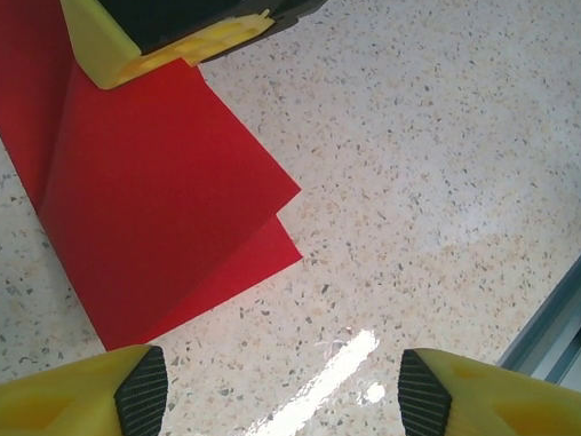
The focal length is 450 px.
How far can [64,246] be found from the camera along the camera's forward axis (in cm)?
17.4

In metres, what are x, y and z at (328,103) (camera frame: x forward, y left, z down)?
(0.250, -0.022, -0.065)

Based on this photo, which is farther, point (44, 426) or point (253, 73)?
point (253, 73)

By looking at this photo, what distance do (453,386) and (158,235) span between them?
0.12 meters

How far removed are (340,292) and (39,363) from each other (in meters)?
0.14

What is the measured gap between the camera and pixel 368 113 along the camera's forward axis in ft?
0.85

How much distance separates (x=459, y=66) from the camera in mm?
300

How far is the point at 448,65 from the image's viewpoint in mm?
297

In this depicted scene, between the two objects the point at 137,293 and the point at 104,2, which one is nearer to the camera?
the point at 104,2

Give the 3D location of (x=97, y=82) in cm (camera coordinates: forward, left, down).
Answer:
(14.7, 6.5, -4.6)

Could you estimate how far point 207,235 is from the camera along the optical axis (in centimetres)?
15.8

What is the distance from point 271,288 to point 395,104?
0.14m

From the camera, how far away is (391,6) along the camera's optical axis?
11.30 inches

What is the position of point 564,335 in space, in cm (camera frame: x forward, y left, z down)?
(28.8, -17.4, 7.5)

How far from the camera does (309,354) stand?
0.22 m

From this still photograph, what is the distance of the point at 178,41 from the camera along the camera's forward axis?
12.0 cm

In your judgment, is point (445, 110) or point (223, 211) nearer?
point (223, 211)

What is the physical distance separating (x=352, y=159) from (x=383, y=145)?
2.4 cm

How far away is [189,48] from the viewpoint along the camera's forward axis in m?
0.14

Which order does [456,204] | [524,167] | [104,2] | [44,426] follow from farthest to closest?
[524,167] > [456,204] > [104,2] > [44,426]

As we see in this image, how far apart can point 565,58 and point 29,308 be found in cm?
40.2

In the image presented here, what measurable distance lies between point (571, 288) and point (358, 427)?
182 mm

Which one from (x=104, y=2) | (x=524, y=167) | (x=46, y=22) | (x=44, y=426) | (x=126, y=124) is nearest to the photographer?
(x=44, y=426)
